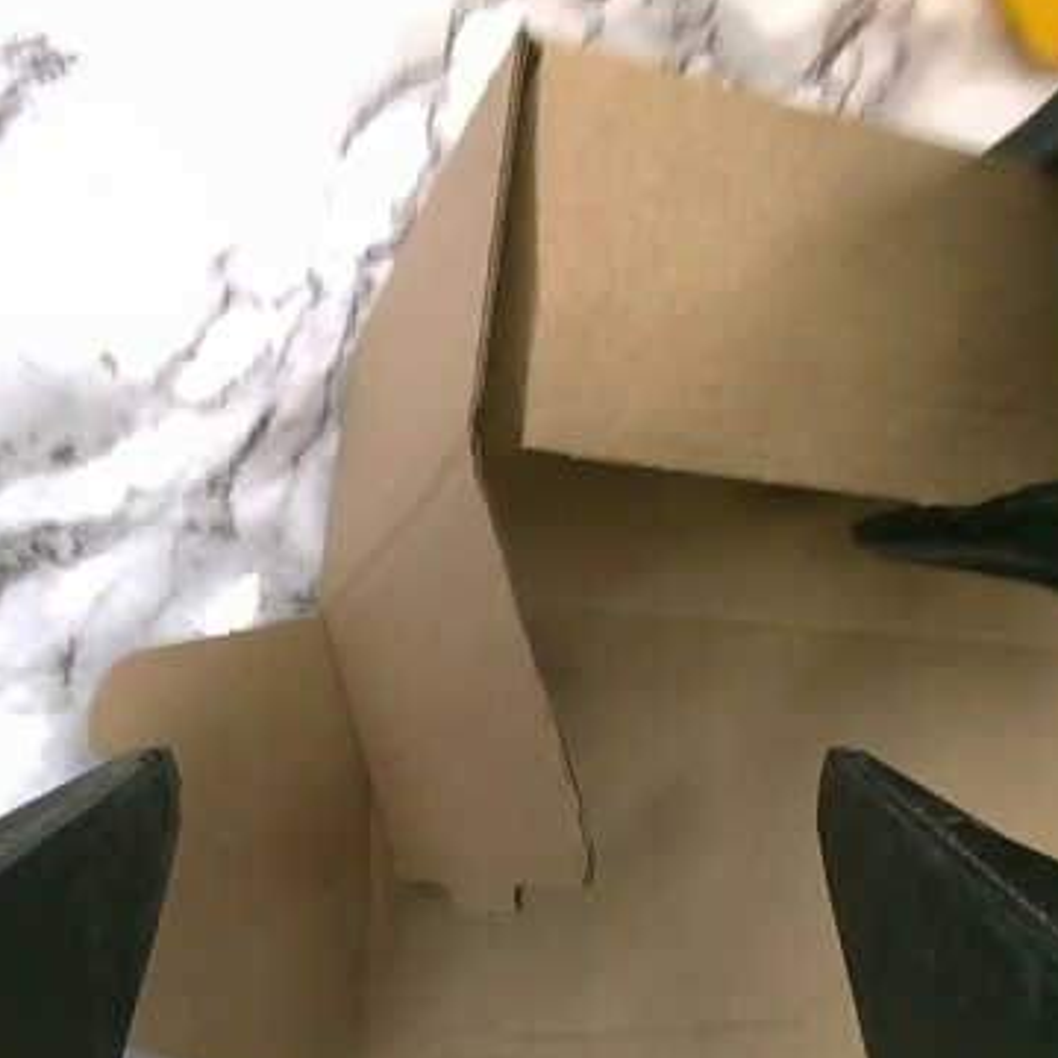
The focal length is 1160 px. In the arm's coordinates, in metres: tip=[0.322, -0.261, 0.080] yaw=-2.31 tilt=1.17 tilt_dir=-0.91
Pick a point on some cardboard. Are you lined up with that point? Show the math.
Cardboard: at (689, 318)
Going straight down, the gripper lands at: (493, 779)
Gap right in the image: about 0.015 m
Gap up in the image: about 0.055 m
Image right, in the arm's axes = (cos(yaw), sin(yaw)) = (cos(-2.31), sin(-2.31)) = (-0.674, -0.739)
Image up, in the arm's axes = (-sin(yaw), cos(yaw)) = (0.739, -0.674)
Move = gap right * image right + gap up * image up = 0.015 * (-0.674, -0.739) + 0.055 * (0.739, -0.674) = (0.031, -0.048) m
New position = tip + move = (0.322, -0.261) + (0.031, -0.048) = (0.353, -0.309) m
Length of the move = sqrt(0.031^2 + (-0.048)^2) = 0.057 m
Lined up (within 0.02 m)? 0.057 >= 0.02, so no
